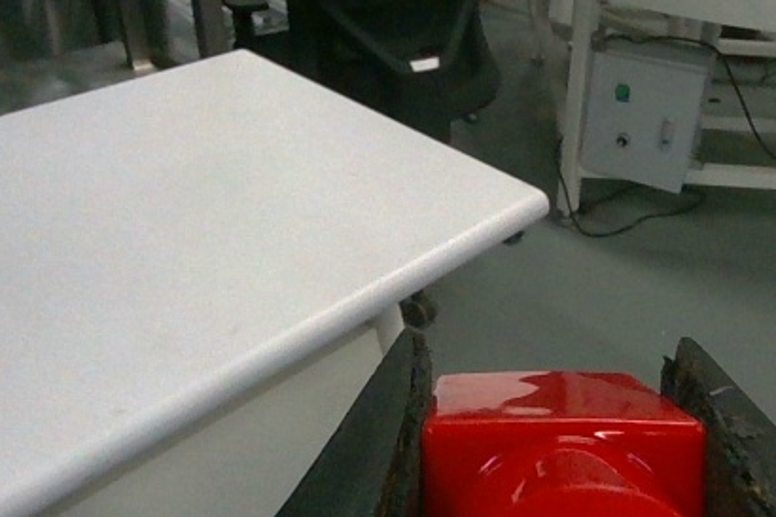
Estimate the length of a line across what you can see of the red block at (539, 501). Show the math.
Actual size: about 3.0 cm
Endpoints: (424, 501), (705, 501)
Size in pixels = 705 - 424 = 281 px
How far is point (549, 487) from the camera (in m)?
0.072
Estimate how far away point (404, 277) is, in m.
0.552
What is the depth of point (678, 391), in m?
0.106
